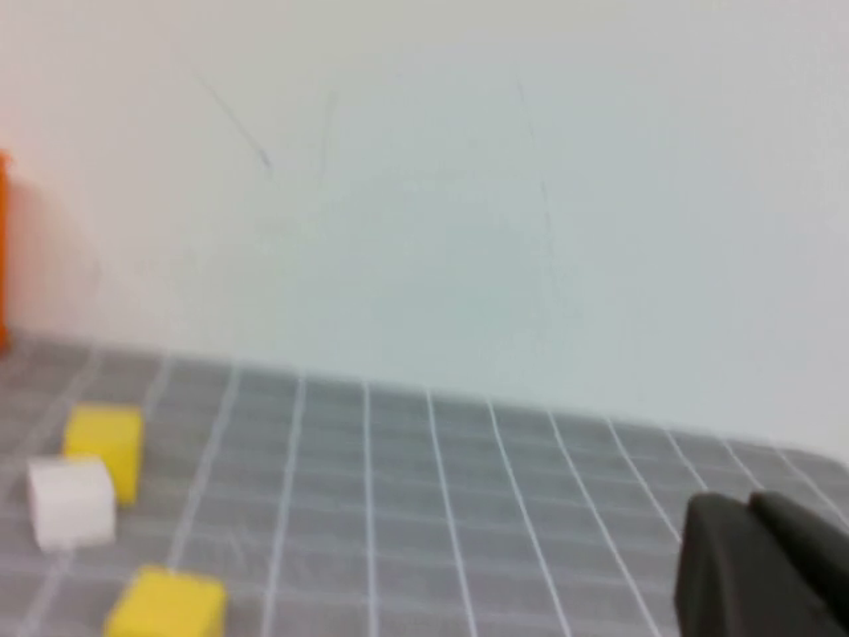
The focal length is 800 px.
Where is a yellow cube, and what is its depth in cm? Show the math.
Pixel: (166, 603)
Edges: (118, 601), (226, 601)
Span in pixels = 226 - 118 = 108 px
True span ≈ 4.0 cm
Distance = focal length × true span / span in pixels = 800 × 4.0 / 108 = 29.6 cm
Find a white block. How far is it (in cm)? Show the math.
Pixel: (72, 491)
Edges: (69, 460), (75, 546)
Span in pixels = √((75 - 69)² + (546 - 460)²) = 86 px
True span ≈ 4.2 cm
Distance = focal length × true span / span in pixels = 800 × 4.2 / 86 = 39.1 cm
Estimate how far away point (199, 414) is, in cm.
52.9
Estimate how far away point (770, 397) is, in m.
0.652
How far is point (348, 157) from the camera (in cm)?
56.0
